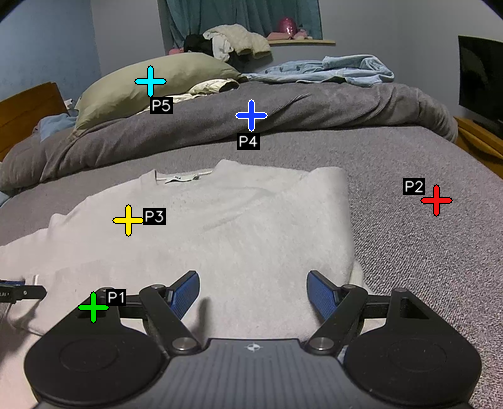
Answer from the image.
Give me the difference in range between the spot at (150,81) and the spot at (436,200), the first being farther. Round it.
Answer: About 0.50 m.
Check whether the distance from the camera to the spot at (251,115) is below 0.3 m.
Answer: No.
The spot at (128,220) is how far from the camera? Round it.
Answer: About 0.34 m.
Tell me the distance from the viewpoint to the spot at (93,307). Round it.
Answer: About 0.07 m.
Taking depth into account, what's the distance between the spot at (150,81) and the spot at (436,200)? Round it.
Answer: About 0.99 m.
